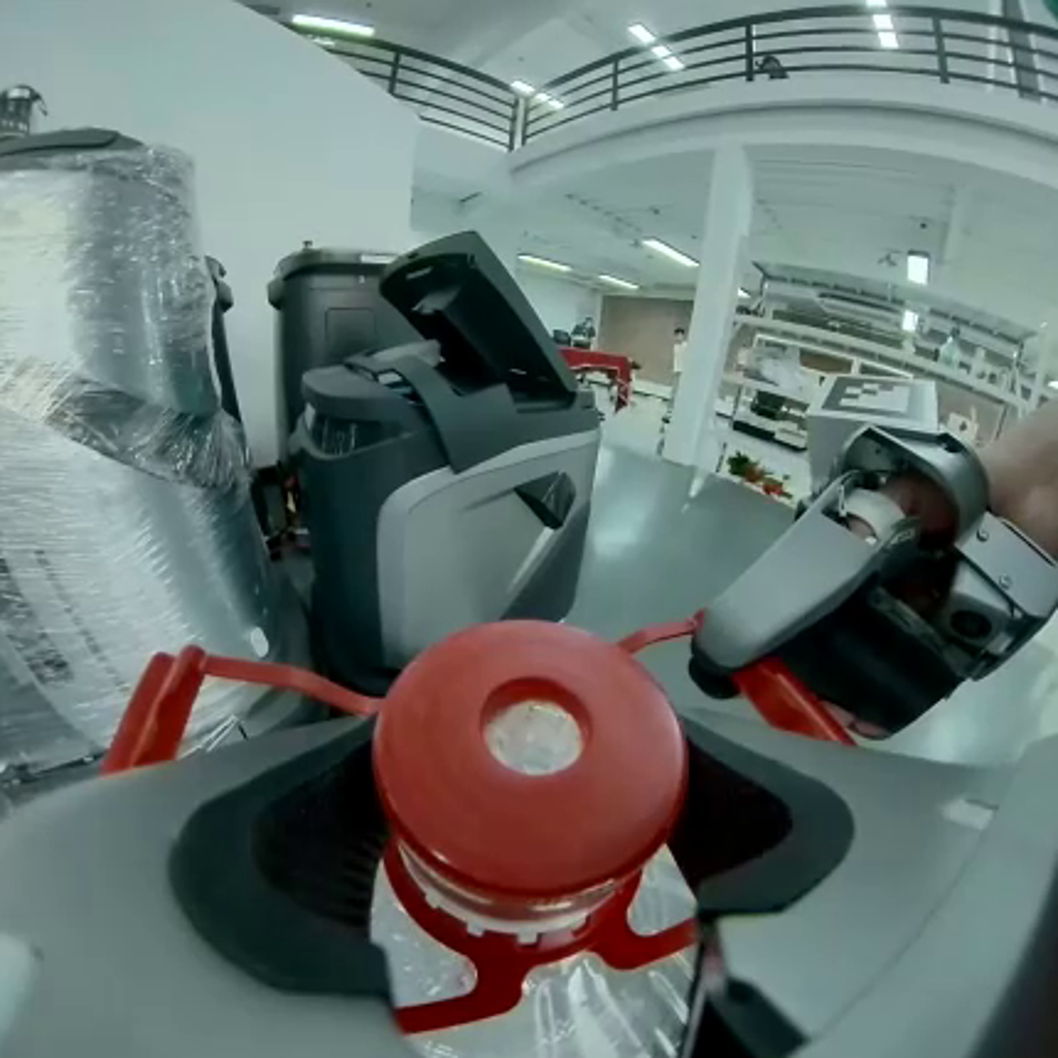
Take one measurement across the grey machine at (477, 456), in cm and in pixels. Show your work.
True span ≈ 49.9 cm
Opposite edges: (301, 474), (595, 444)
Apparent span = √((595 − 301)² + (474 − 444)²) = 296 px
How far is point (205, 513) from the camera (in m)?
0.417
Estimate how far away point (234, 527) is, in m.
0.486
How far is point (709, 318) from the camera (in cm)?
202.0
